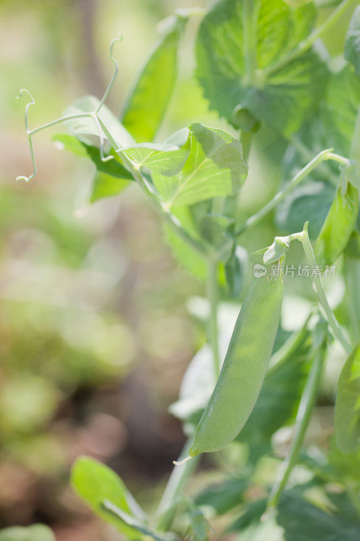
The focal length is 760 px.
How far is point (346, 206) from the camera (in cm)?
31.2
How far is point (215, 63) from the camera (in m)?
0.373
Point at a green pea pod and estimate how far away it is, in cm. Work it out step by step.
Pixel: (241, 367)
Edge pixels: (210, 451), (273, 280)
Size in the image = sqrt((273 - 210)^2 + (451 - 280)^2) = 182 px
Real size ≈ 7.1 cm
Distance = focal length * real size / size in the image = 760 * 7.1 / 182 = 29.6 cm
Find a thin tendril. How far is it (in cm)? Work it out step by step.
Pixel: (70, 118)
Edge pixels: (16, 177), (121, 39)
Size in the image = sqrt((121 - 16)^2 + (177 - 39)^2) = 173 px
Real size ≈ 6.9 cm
Distance = focal length * real size / size in the image = 760 * 6.9 / 173 = 30.3 cm
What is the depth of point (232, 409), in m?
0.296
